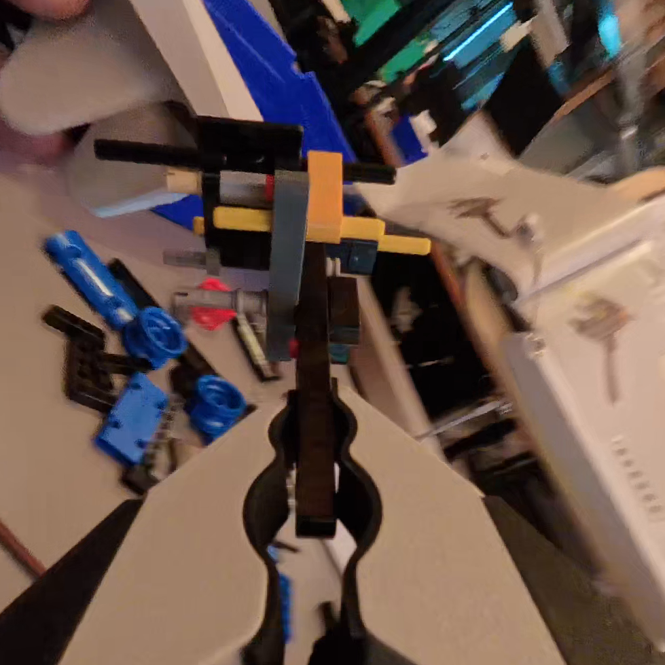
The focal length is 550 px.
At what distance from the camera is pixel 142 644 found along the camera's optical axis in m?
0.062

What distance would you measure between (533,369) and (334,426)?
0.244m

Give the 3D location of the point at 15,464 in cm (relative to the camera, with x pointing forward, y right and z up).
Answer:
(21.4, -13.0, -5.5)

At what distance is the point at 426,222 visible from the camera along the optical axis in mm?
412

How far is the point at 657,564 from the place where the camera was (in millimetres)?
303

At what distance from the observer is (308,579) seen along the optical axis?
32.2 cm

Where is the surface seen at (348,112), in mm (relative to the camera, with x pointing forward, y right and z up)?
(2637, 62, 914)

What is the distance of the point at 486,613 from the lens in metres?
0.068

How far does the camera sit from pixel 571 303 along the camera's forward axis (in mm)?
361

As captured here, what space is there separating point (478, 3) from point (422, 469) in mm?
6220

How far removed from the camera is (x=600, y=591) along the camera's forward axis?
7.3cm

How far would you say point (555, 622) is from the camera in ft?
0.221

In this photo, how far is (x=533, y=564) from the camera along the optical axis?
77 mm

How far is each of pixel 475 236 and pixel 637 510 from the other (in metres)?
0.199

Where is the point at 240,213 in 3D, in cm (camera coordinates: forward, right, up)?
(13.4, -2.2, 2.6)
